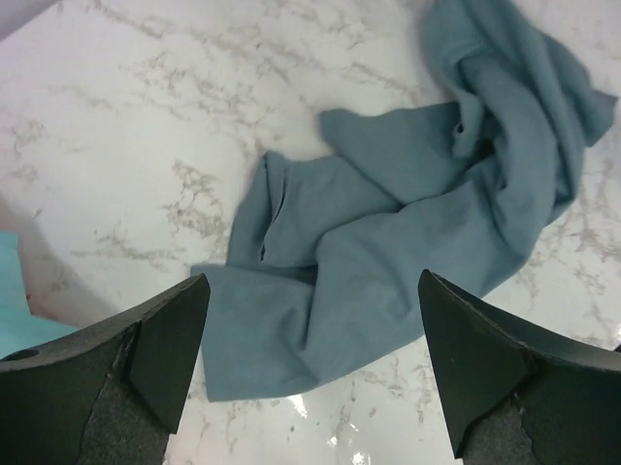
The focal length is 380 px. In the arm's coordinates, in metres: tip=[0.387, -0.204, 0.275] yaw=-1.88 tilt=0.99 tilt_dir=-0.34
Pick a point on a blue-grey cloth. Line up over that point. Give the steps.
Blue-grey cloth: at (449, 189)
Where the gripper would land: (305, 277)
Gap right in the image ≈ 0.158 m
Gap up in the image ≈ 0.096 m
Image right, in the arm's axes = (cos(yaw), sin(yaw)) = (cos(-1.88), sin(-1.88)) = (-0.304, -0.953)
Image up, in the arm's axes = (-sin(yaw), cos(yaw)) = (0.953, -0.304)
Move = gap right * image right + gap up * image up = 0.158 * (-0.304, -0.953) + 0.096 * (0.953, -0.304) = (0.043, -0.180) m
New position = tip + move = (0.387, -0.204) + (0.043, -0.180) = (0.430, -0.384) m
Distance to move = sqrt(0.043^2 + (-0.180)^2) = 0.185 m
Lined up already (within 0.02 m)? 0.185 >= 0.02, so no
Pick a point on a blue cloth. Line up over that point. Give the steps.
Blue cloth: at (22, 329)
Where the gripper would land: (305, 277)
Gap right in the image ≈ -0.233 m
Gap up in the image ≈ -0.042 m
Image right, in the arm's axes = (cos(yaw), sin(yaw)) = (cos(-1.88), sin(-1.88)) = (-0.304, -0.953)
Image up, in the arm's axes = (-sin(yaw), cos(yaw)) = (0.953, -0.304)
Move = gap right * image right + gap up * image up = -0.233 * (-0.304, -0.953) + (-0.042) * (0.953, -0.304) = (0.031, 0.235) m
New position = tip + move = (0.387, -0.204) + (0.031, 0.235) = (0.418, 0.031) m
Distance to move = sqrt(0.031^2 + 0.235^2) = 0.237 m
Lined up already (within 0.02 m)? 0.237 >= 0.02, so no
